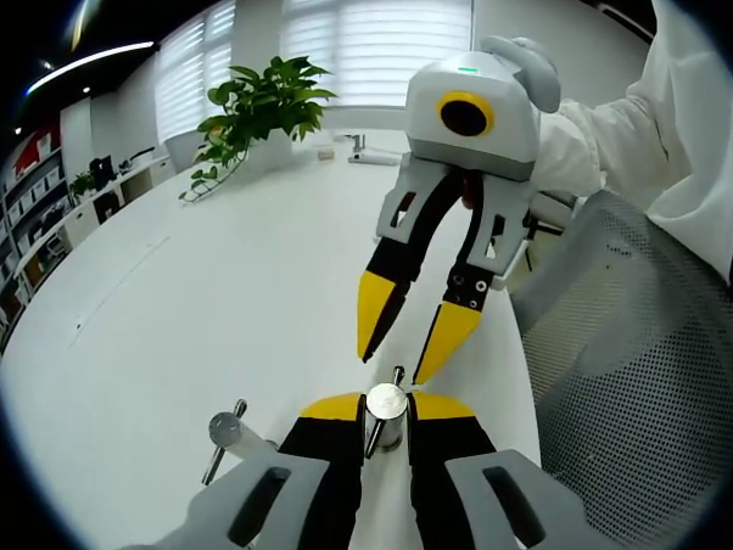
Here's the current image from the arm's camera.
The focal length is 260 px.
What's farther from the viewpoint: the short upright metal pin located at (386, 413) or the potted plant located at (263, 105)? the potted plant
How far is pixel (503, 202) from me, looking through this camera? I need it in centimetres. approx. 12.7 centimetres
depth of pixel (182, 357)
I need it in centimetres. approx. 19.3 centimetres
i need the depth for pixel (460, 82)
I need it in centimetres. approx. 8.7 centimetres
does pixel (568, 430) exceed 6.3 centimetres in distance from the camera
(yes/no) yes
